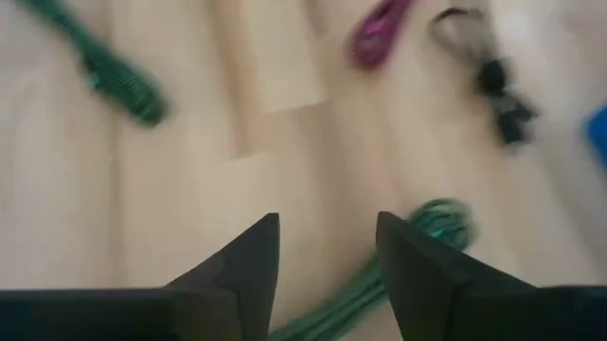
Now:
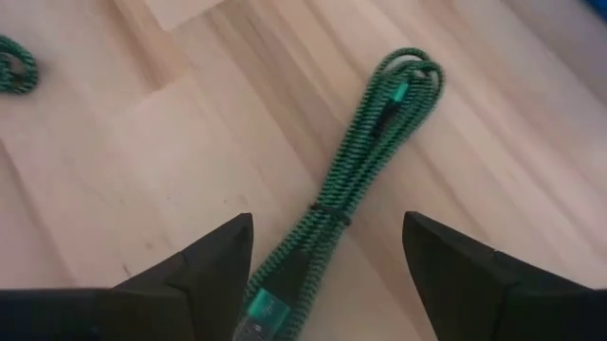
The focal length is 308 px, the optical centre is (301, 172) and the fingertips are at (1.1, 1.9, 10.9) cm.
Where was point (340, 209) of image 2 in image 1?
[340, 322]
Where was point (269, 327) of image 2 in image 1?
out of view
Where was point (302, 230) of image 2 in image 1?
[305, 326]
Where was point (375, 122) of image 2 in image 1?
[392, 257]
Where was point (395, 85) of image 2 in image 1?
[435, 225]
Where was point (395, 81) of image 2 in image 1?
[435, 222]
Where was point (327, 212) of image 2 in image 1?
[329, 320]
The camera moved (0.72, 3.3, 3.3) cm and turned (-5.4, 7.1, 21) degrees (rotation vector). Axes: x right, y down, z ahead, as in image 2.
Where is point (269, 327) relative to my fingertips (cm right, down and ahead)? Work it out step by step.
Match in image 1: out of view, so can't triangulate
Depth ≈ 11.5 cm
Right of the camera = (x - centre x) * depth / focal length = (269 - 301) * 11.5 / 308 = -1.2 cm
Down from the camera = (y - centre y) * depth / focal length = (327 - 172) * 11.5 / 308 = 5.8 cm
From the fingertips = (right, down, depth) - fingertips = (-1.2, 5.8, 11.5) - (1.1, 1.9, 10.9) = (-2.3, 3.9, 0.6) cm
Would closing now pinch that exact spot? no
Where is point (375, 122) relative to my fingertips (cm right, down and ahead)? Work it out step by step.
Match in image 1: (392, 257)
Lens distortion: small
Corrected for the turn = (392, 257) rotated by (5.4, -7.1, -21) degrees = (369, 195)
Disparity in y = 195 - 122 = 73 px
Pixels from centre = 195 - 172 = 23 px
Depth = (focal length * move down - pixels from centre * move ahead) / disparity = (308 * 3.3 - 23 * 3.3) / 73 = (1016.4 - 75.9) / 73 = 940.5 / 73 = 12.9 cm
Right of the camera = (x - centre x) * depth / focal length = (375 - 301) * 12.9 / 308 = 3.1 cm
Down from the camera = (y - centre y) * depth / focal length = (122 - 172) * 12.9 / 308 = -2.1 cm
From the fingertips = (right, down, depth) - fingertips = (3.1, -2.1, 12.9) - (1.1, 1.9, 10.9) = (2.0, -4.0, 2.0) cm
Would closing now pinch that exact spot? no
